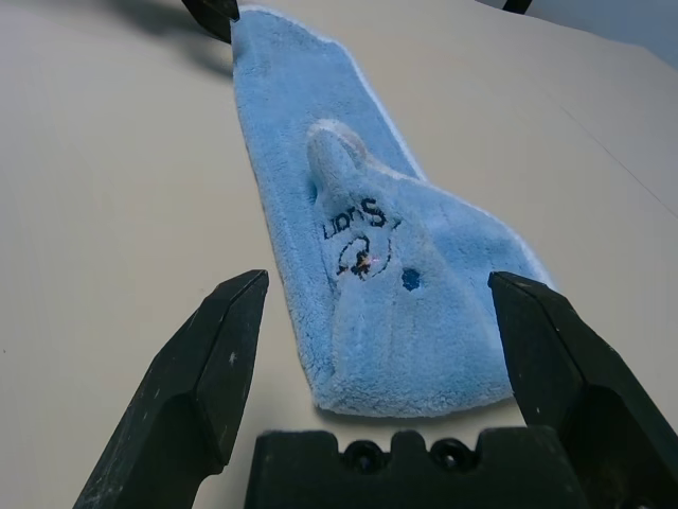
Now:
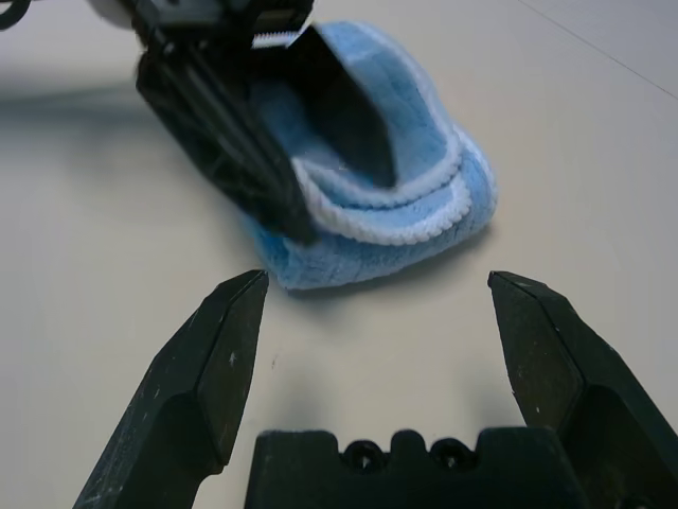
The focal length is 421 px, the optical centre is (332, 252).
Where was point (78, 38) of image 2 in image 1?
[172, 74]
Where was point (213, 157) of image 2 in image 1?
moved
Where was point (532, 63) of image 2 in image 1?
[602, 205]
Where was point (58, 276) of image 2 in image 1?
[78, 328]
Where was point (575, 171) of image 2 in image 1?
[640, 337]
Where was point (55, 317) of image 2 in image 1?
[59, 379]
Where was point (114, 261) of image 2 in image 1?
[143, 326]
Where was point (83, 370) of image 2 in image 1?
[70, 458]
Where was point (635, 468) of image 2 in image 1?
on the gripper
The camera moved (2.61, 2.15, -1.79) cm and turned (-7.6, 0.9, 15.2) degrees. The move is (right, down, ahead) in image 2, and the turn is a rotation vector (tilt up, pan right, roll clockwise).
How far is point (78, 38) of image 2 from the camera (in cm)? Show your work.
Same point in image 1: (172, 74)
Lens distortion: small
With the camera's turn undone = (172, 74) rotated by (7.6, -0.9, -15.2) degrees = (103, 57)
Shift in x = 103 - 78 = 25 px
Pixels from centre = 103 - 332 = -229 px
Depth = (focal length · move right - pixels from centre · move ahead) / shift = (421 · 2.61 - (-229) · (-1.79)) / 25 = (1098.81 - 409.91) / 25 = 688.9 / 25 = 27.6 cm
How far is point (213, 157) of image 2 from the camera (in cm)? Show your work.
Same point in image 1: it moved, so can't triangulate
Estimated depth ≈ 15.1 cm
